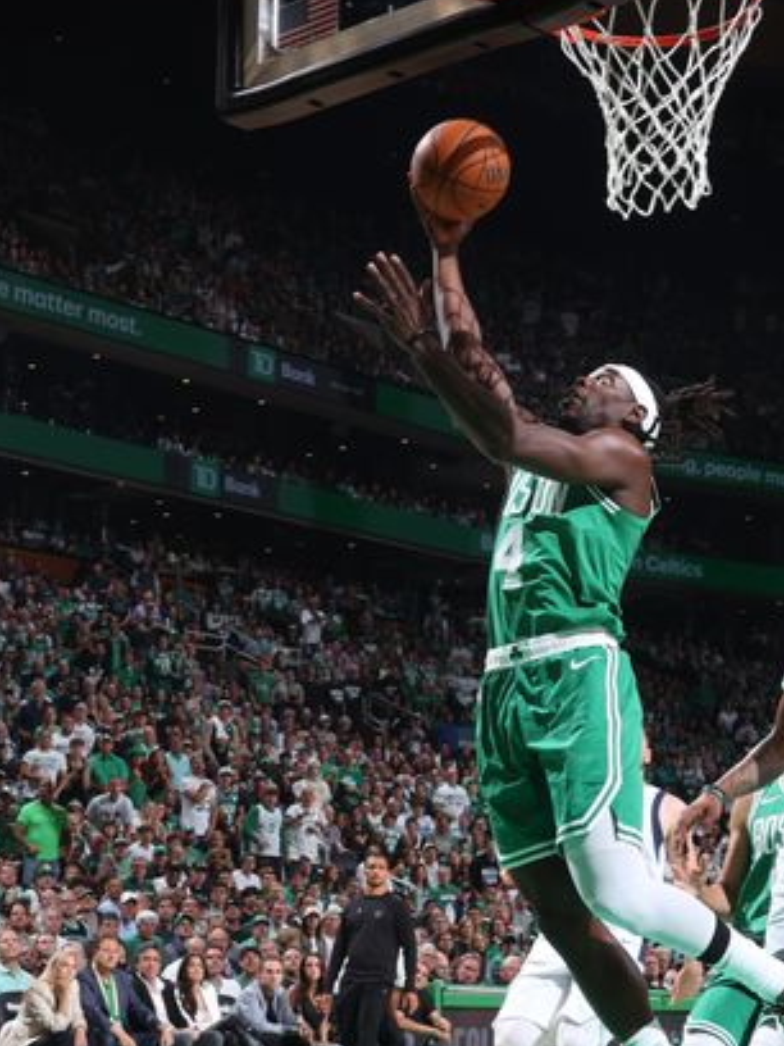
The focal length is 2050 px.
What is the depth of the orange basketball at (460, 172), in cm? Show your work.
Edges: (460, 118), (460, 225)
Actual size ≈ 30.3 cm
Size in pixels = 225 - 118 = 107 px
Depth = focal length · actual size / size in pixels = 2050 · 30.3 / 107 = 580.5 cm
